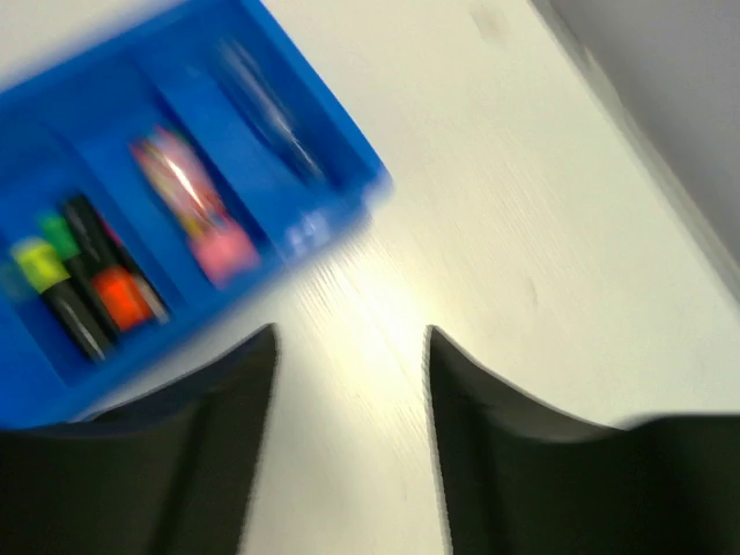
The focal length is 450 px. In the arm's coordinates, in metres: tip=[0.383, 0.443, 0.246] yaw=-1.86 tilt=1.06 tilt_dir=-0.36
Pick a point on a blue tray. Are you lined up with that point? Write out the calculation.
Blue tray: at (71, 121)
Spot straight below the gripper: (330, 350)
Gap right in the image: about -0.203 m
Gap up in the image: about 0.170 m
Image right, in the arm's axes = (cos(yaw), sin(yaw)) = (cos(-1.86), sin(-1.86)) = (-0.285, -0.958)
Image up, in the arm's axes = (-sin(yaw), cos(yaw)) = (0.958, -0.285)
Move = gap right * image right + gap up * image up = -0.203 * (-0.285, -0.958) + 0.170 * (0.958, -0.285) = (0.221, 0.146) m
New position = tip + move = (0.383, 0.443) + (0.221, 0.146) = (0.604, 0.589) m
Length of the move = sqrt(0.221^2 + 0.146^2) = 0.265 m
Lined up (within 0.02 m)? 0.265 >= 0.02, so no
